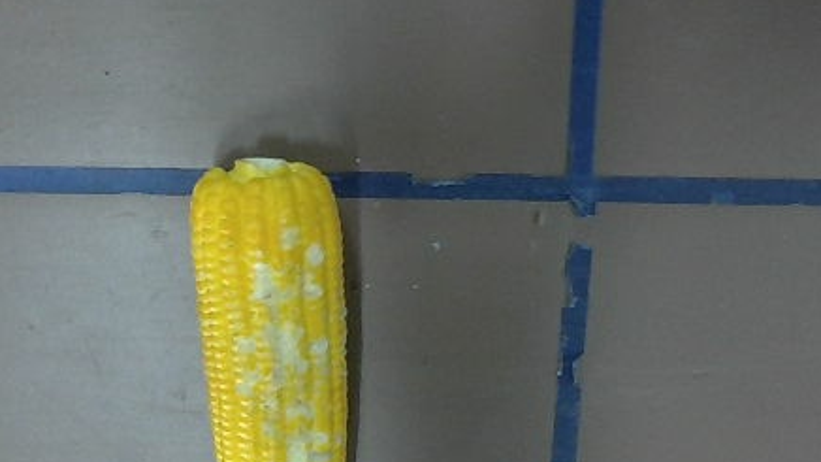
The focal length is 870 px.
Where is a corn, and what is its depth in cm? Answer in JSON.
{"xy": [264, 217], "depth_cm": 28.5}
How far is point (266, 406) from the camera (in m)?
0.30
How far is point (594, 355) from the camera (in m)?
0.34
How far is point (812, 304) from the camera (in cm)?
33.8
